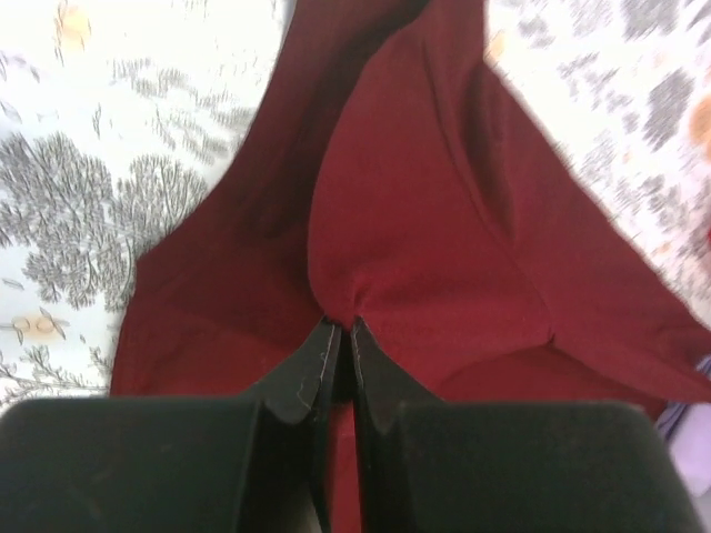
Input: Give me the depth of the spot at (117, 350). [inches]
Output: About 8.4 inches
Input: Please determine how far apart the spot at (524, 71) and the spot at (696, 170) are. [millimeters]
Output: About 249 millimeters
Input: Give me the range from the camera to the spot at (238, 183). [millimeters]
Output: About 214 millimeters
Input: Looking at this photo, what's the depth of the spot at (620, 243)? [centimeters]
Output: About 36.6 centimeters
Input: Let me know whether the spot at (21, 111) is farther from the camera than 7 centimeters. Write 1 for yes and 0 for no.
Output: 1
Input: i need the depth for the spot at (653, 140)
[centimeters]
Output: About 35.8 centimeters
